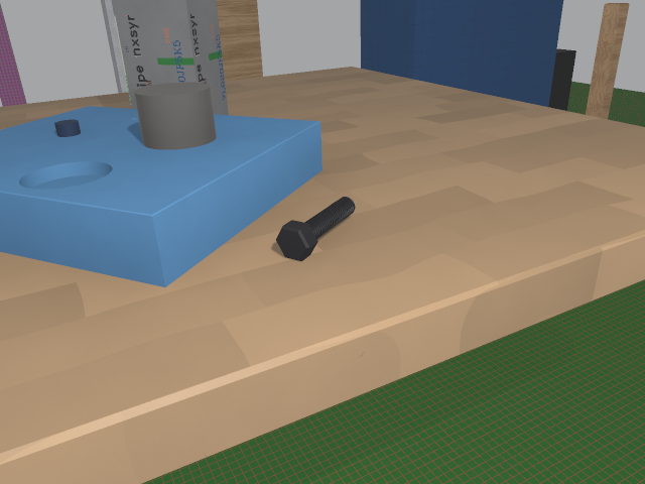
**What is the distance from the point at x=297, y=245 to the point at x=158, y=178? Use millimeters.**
72 mm

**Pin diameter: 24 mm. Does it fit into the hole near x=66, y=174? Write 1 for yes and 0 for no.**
1

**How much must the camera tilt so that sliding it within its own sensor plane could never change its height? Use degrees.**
65 deg

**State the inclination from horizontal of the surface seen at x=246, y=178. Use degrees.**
90 deg

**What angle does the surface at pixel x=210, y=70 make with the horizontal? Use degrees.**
90 deg

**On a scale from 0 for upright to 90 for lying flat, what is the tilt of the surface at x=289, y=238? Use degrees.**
0 deg

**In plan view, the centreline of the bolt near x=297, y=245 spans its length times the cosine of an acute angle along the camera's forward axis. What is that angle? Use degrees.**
32 deg

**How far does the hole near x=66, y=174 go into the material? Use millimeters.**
7 mm

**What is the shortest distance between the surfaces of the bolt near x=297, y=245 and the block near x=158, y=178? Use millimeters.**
30 mm

